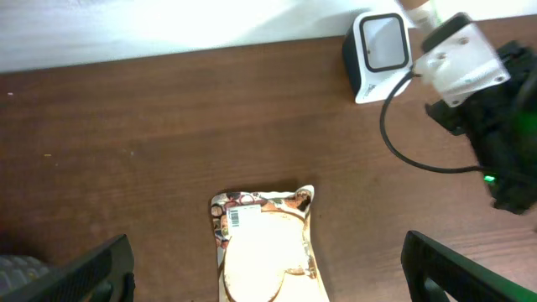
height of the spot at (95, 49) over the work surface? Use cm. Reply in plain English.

It's 2.9 cm up.

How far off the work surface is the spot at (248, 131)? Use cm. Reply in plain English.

Its height is 0.0 cm.

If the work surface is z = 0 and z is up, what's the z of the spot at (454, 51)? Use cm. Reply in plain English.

It's 22.0 cm up.

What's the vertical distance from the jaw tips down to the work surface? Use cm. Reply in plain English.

The tips are 32.3 cm up.

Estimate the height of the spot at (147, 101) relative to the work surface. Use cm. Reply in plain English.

Its height is 0.0 cm.

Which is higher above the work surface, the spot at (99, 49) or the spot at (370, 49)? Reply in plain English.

It's the spot at (370, 49).

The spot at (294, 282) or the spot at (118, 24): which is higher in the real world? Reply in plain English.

The spot at (118, 24) is higher.

